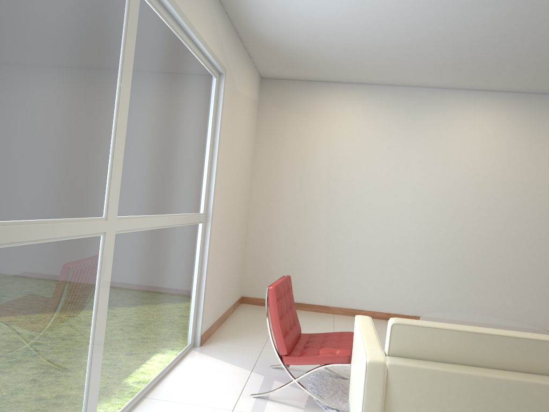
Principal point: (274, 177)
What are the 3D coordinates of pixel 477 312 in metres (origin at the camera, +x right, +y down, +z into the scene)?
(2.67, 1.77, 6.24)

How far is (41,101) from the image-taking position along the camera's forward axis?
6.35 ft

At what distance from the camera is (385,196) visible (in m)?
6.48

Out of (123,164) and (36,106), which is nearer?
(36,106)

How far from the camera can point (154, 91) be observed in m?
3.10

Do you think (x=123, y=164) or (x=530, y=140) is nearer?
(x=123, y=164)

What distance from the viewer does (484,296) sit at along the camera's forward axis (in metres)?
6.25

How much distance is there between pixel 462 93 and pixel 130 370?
5405 millimetres

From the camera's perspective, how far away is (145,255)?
10.4ft

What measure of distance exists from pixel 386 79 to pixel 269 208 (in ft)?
7.74

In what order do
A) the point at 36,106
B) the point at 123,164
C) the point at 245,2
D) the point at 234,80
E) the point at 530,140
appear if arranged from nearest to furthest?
the point at 36,106 < the point at 123,164 < the point at 245,2 < the point at 234,80 < the point at 530,140

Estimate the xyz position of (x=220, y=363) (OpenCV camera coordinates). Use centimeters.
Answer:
(-47, 162, 414)

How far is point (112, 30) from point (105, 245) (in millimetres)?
1144

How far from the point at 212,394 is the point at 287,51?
3.72m

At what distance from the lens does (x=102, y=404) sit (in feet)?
8.92

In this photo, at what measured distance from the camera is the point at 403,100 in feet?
21.4

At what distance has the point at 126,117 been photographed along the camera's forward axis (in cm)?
270

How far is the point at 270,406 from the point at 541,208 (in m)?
4.72

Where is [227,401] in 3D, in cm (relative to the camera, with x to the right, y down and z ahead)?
(-34, 159, 337)

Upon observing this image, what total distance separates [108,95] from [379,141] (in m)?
4.65

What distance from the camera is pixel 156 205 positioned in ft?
10.9

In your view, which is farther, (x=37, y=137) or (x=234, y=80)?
(x=234, y=80)

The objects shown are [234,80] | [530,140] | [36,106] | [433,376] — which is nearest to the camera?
[36,106]
